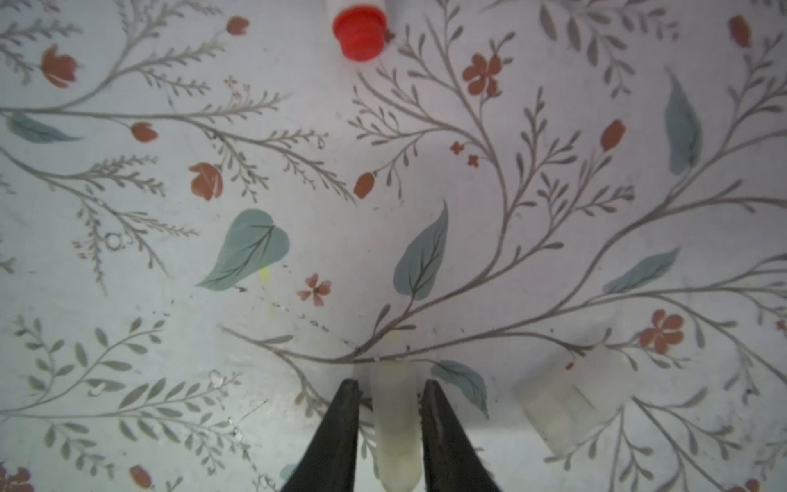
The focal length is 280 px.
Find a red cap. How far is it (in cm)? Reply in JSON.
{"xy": [359, 24], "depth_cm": 7.5}
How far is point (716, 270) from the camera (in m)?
0.097
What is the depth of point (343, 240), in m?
0.094
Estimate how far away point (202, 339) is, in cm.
9.7
